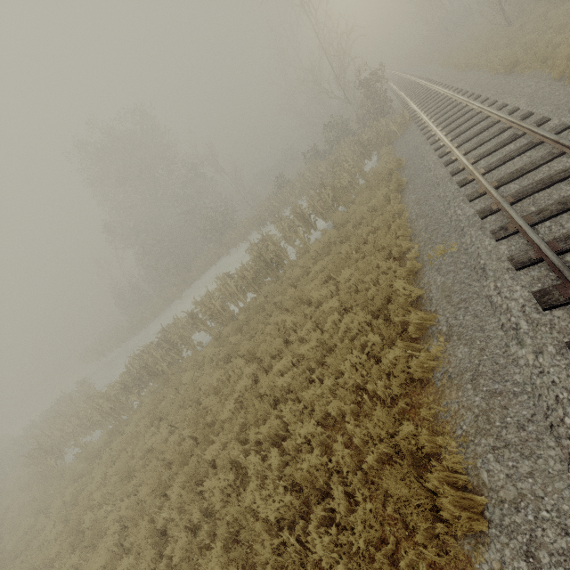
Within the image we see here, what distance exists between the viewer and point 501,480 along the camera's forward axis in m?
3.31

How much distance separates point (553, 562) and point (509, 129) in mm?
10413

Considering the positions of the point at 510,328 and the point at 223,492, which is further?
the point at 223,492

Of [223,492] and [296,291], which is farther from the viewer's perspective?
[296,291]

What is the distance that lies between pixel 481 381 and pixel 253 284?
1116 cm

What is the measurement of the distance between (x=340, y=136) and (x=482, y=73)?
12.4m

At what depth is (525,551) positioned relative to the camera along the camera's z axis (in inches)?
111

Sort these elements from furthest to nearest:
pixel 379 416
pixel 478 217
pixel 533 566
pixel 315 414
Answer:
pixel 478 217, pixel 315 414, pixel 379 416, pixel 533 566

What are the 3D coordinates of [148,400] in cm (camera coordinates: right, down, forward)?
(-638, 538, 1330)

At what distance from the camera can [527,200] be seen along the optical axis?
604 cm

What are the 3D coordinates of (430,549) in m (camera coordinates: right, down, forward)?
(1.83, 3.34, 3.59)

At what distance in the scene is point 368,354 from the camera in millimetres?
6863

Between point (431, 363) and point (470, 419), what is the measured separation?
128 cm

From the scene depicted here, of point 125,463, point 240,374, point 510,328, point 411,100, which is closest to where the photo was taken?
point 510,328

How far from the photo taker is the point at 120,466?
1054cm

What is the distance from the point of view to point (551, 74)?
9312 mm

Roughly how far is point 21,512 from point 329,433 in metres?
18.4

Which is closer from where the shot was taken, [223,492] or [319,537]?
[319,537]

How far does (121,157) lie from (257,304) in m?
27.0

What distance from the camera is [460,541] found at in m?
3.43

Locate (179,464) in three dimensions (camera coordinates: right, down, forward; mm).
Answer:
(-3006, 5111, 8117)
